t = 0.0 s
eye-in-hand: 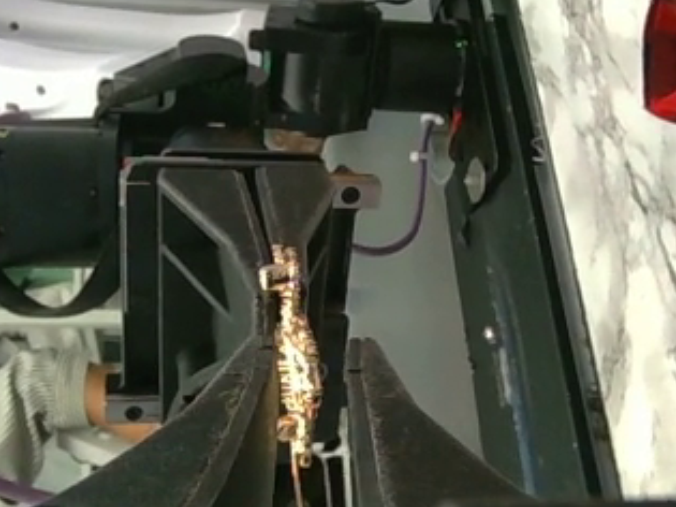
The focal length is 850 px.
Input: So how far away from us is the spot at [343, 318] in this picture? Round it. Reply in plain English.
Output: Seen from the camera, the spot at [343, 318] lies at a depth of 0.28 m.
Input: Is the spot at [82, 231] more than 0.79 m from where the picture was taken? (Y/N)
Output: N
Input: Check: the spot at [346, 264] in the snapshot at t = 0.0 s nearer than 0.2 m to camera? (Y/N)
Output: N
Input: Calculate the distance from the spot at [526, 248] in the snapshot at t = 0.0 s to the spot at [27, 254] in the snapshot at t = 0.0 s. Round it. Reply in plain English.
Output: A straight line from the spot at [526, 248] in the snapshot at t = 0.0 s to the spot at [27, 254] in the snapshot at t = 0.0 s would be 0.29 m long.
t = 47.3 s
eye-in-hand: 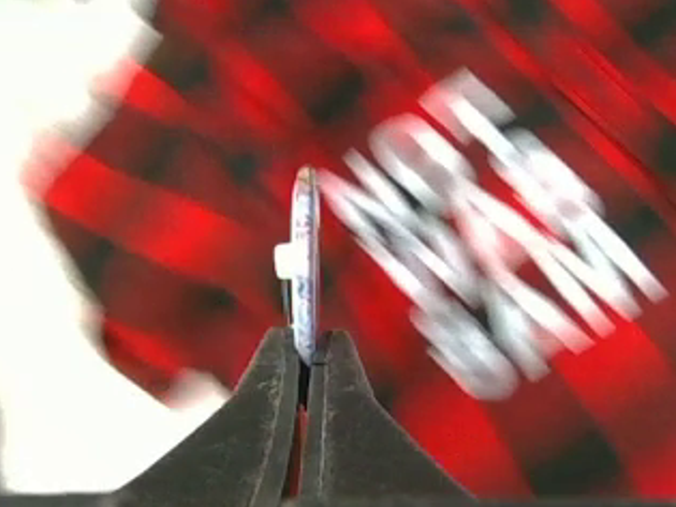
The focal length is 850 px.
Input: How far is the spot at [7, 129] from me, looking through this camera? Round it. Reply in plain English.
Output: From where the picture was taken, the spot at [7, 129] is about 0.54 m away.
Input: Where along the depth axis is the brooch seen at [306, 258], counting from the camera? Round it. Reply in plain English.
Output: The camera sees the brooch seen at [306, 258] at a depth of 0.14 m.
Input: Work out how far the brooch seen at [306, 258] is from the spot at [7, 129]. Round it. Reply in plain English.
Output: From the brooch seen at [306, 258] to the spot at [7, 129] it is 0.46 m.
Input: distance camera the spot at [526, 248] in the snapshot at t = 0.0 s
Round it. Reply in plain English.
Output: The depth at the spot at [526, 248] in the snapshot at t = 0.0 s is 0.50 m.
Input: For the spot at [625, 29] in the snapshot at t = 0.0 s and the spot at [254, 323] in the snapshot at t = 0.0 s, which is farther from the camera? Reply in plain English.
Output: Of the spot at [625, 29] in the snapshot at t = 0.0 s and the spot at [254, 323] in the snapshot at t = 0.0 s, the more distant from the viewpoint is the spot at [625, 29] in the snapshot at t = 0.0 s.
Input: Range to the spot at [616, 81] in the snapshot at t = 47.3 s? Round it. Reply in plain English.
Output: Along the camera's viewing axis, the spot at [616, 81] in the snapshot at t = 47.3 s is 0.39 m out.
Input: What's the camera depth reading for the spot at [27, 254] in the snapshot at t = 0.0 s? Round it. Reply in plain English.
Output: The camera sees the spot at [27, 254] in the snapshot at t = 0.0 s at a depth of 0.32 m.
